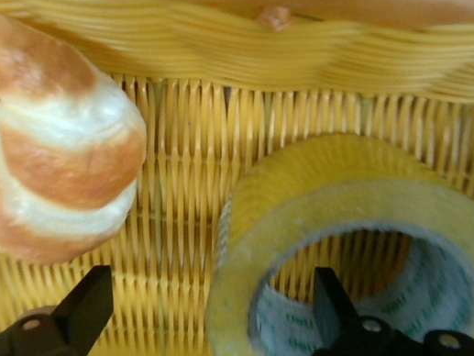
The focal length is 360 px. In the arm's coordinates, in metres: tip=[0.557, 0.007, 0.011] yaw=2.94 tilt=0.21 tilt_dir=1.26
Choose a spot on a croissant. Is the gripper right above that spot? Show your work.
Croissant: pixel (44, 169)
Where the gripper would land: (212, 288)
Offset right in the image ≈ -0.045 m
Offset up in the image ≈ 0.074 m
Image right, in the arm's axes = (cos(yaw), sin(yaw)) = (cos(2.94), sin(2.94)) = (-0.980, 0.200)
Image up, in the arm's axes = (-sin(yaw), cos(yaw)) = (-0.200, -0.980)
Move = offset right × image right + offset up × image up = -0.045 × (-0.980, 0.200) + 0.074 × (-0.200, -0.980) = (0.029, -0.082) m
Goal = tip + move = (0.557, 0.007) + (0.029, -0.082) = (0.586, -0.075) m
Distance to move = √(0.029² + (-0.082)²) = 0.087 m
Lined up (within 0.02 m)? 0.087 ≥ 0.02, so no
